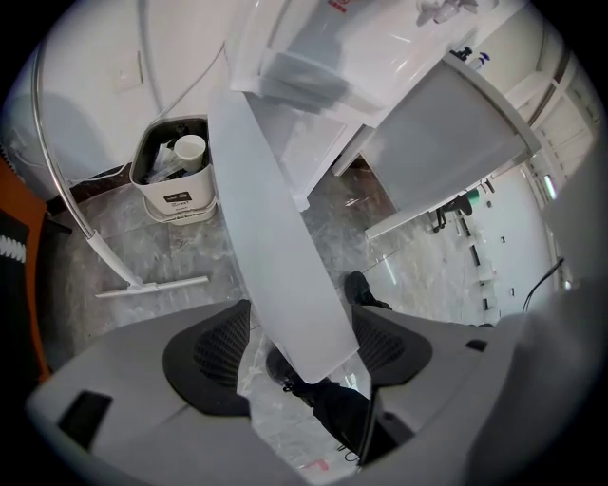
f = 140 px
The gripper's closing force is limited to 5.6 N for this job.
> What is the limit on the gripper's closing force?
The gripper's closing force is limited to 5.6 N.
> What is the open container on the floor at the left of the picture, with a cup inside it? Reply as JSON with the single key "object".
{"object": "trash bin"}
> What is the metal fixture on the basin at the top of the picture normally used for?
Running water
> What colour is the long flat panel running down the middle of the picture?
White
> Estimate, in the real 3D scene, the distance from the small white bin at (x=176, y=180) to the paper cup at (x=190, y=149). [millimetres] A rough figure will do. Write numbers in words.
one hundred millimetres
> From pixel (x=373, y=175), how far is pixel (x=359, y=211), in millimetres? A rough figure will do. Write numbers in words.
four hundred ninety-seven millimetres
